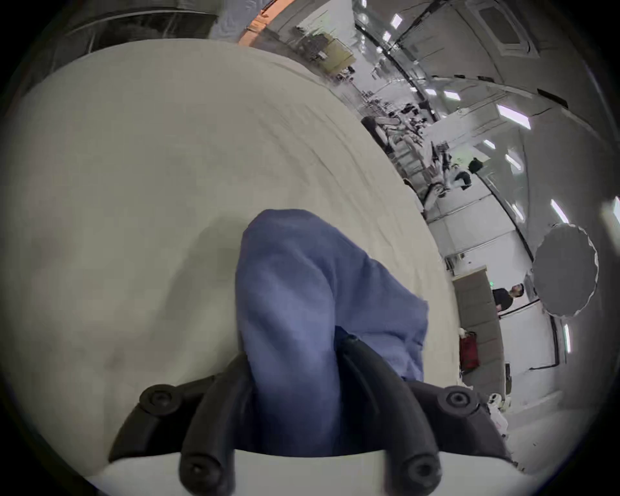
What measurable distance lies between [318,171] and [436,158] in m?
2.924

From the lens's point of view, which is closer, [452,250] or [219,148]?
[219,148]

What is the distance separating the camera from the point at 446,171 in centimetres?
185.2

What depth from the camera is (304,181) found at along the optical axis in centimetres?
19.0

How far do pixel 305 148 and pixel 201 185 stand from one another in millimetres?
157

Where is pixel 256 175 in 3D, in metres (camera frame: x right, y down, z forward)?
(-0.047, -0.064, 0.149)

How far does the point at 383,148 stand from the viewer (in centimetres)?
314.5

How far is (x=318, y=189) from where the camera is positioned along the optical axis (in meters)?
0.202

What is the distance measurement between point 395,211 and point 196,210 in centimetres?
45.7

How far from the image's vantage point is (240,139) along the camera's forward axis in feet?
0.493

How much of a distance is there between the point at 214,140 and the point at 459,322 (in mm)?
1756

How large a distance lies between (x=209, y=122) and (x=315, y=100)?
364 millimetres

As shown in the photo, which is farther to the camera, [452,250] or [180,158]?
[452,250]

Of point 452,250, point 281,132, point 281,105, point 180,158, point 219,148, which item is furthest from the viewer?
point 452,250

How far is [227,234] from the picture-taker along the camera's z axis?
11.7 cm

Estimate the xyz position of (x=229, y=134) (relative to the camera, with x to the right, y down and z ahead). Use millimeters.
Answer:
(-77, -109, 143)

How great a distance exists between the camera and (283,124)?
0.212 meters

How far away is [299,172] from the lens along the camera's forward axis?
190 mm

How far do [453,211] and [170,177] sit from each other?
13.565 feet

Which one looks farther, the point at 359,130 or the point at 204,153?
the point at 359,130

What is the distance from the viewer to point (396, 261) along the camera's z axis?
1.015 feet

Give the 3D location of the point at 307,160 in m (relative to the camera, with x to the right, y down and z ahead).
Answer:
(-0.004, -0.109, 0.210)

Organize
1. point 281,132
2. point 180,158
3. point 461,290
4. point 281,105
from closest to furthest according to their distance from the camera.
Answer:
point 180,158 → point 281,132 → point 281,105 → point 461,290
